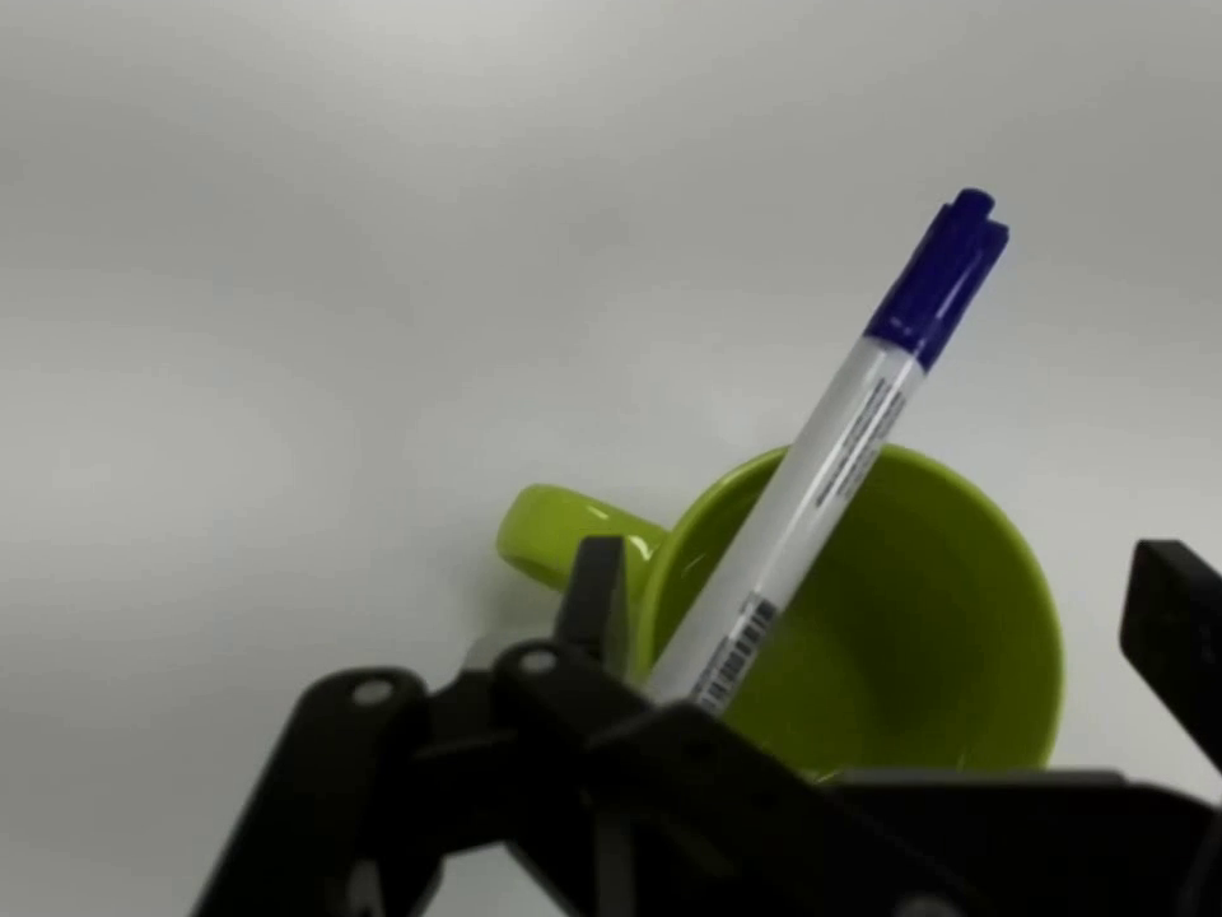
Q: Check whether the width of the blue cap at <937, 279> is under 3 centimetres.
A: yes
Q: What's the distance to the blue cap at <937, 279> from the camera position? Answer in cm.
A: about 17.7 centimetres
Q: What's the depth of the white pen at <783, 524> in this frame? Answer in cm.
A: about 16.7 centimetres
